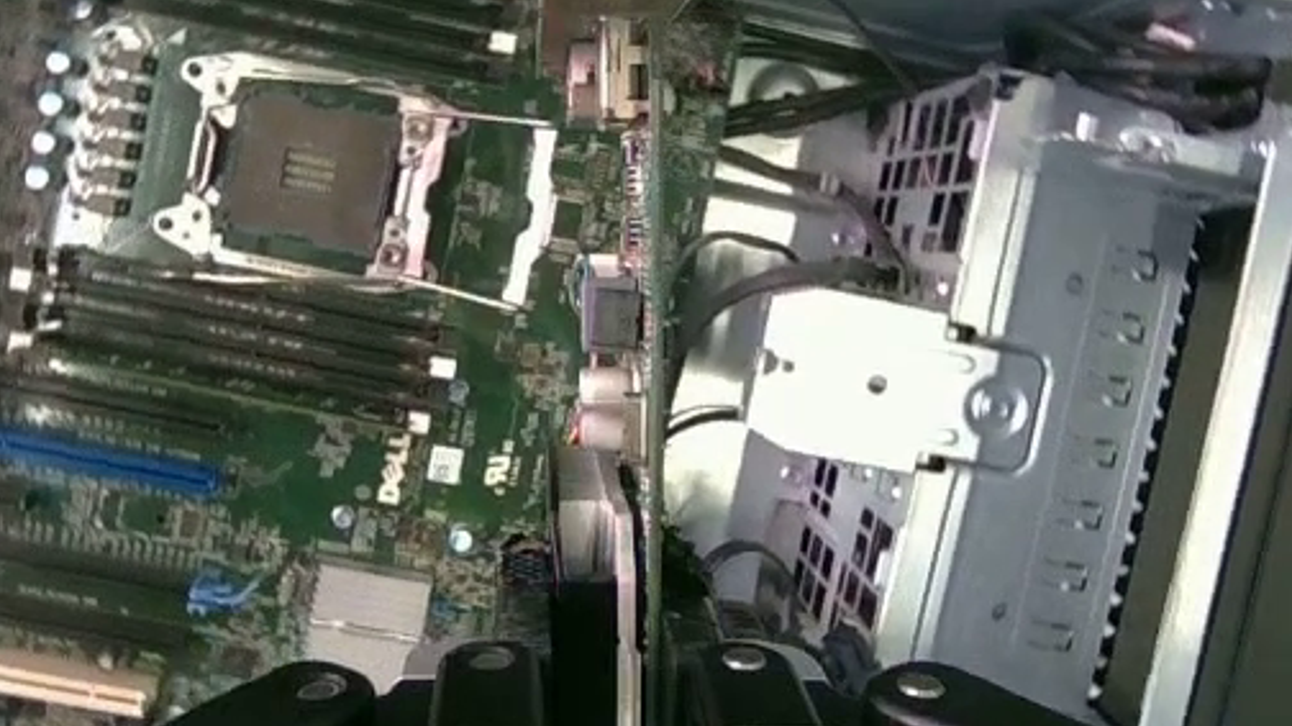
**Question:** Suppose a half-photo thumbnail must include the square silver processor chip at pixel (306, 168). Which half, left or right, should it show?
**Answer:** left

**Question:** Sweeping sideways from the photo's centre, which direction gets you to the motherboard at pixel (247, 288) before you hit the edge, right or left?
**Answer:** left

